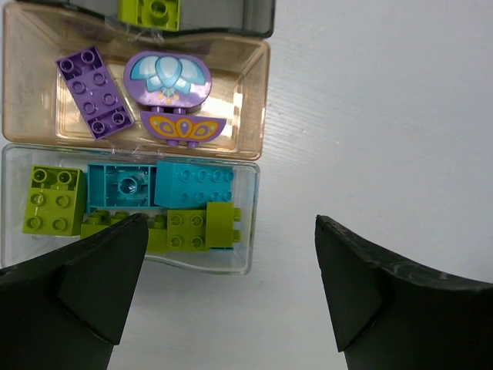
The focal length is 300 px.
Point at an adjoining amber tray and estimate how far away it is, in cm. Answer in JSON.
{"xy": [41, 115], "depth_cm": 21.6}
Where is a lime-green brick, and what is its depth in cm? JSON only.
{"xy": [55, 207], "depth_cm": 20.6}
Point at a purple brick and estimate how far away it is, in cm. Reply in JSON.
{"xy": [91, 86], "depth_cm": 22.3}
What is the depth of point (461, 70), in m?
0.304
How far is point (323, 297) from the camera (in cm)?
30.2
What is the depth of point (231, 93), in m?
0.265
